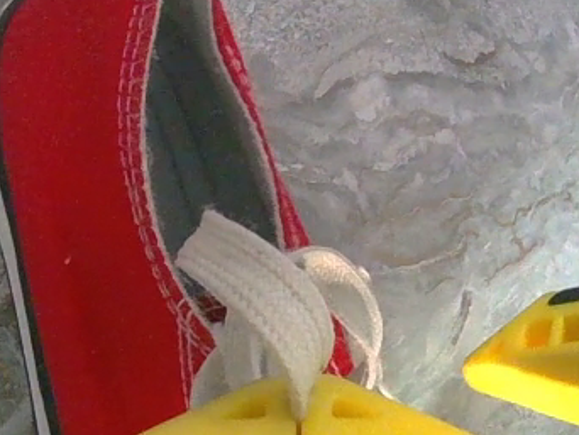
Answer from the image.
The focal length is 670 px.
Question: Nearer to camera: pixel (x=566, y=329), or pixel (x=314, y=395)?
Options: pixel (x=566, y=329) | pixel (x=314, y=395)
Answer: pixel (x=314, y=395)

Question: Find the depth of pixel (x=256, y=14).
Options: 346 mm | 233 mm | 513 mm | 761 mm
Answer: 233 mm

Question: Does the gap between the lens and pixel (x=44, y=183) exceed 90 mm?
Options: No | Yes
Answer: Yes

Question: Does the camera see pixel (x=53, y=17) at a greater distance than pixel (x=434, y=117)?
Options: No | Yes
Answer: No

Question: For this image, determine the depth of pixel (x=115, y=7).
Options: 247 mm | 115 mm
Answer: 115 mm

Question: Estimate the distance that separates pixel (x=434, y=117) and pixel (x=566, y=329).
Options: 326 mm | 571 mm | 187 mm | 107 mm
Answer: 107 mm

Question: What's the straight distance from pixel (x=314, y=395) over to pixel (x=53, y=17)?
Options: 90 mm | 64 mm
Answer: 90 mm

